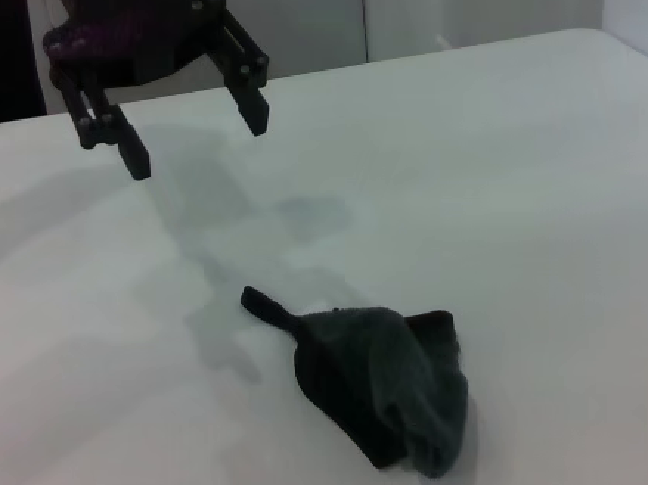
the rag located at x=383, y=379 vs point x=622, y=74 farther:
Point x=622, y=74.
distance camera to point x=397, y=245:
56.6 centimeters.
direct distance point x=31, y=440–the rag located at x=383, y=379:
17.3 centimeters.
